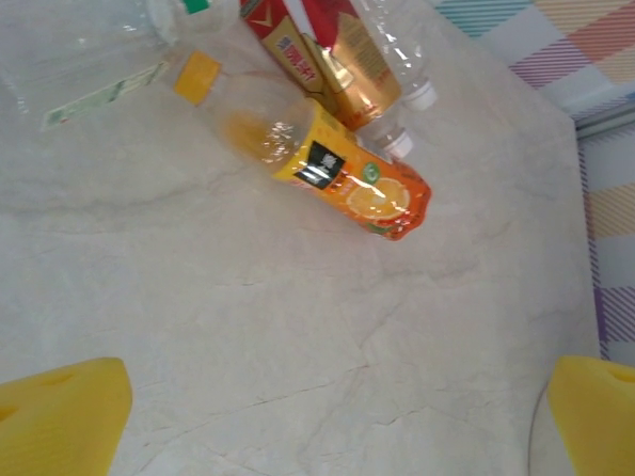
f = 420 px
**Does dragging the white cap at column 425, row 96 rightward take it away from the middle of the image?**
yes

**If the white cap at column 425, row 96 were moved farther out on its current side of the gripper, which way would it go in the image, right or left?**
right

